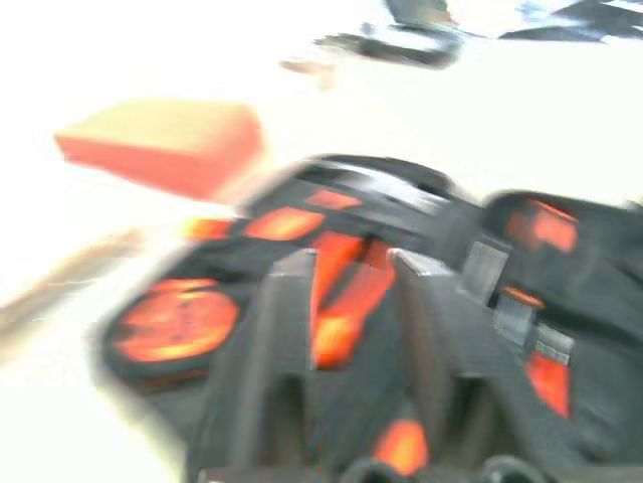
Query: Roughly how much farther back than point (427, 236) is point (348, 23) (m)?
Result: 0.496 metres.
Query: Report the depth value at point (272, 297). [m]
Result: 0.072 metres.
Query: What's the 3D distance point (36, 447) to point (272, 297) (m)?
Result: 0.207 metres.
